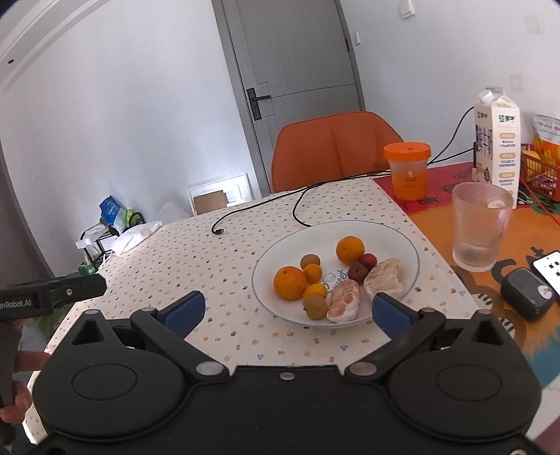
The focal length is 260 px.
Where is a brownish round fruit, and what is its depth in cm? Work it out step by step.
Location: (315, 307)
Edge pixels: (305, 311), (326, 302)
Size in pixels = √((326 − 305)² + (311 − 302)²) = 23 px
Real size ≈ 2.4 cm
Depth = focal length × real size / size in pixels = 260 × 2.4 / 23 = 27.1 cm
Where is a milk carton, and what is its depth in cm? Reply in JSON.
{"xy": [496, 114], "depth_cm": 29.5}
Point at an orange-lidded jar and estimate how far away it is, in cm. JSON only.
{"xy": [407, 158], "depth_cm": 45.0}
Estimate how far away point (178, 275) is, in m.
0.439
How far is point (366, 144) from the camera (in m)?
0.834
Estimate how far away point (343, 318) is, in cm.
24.8
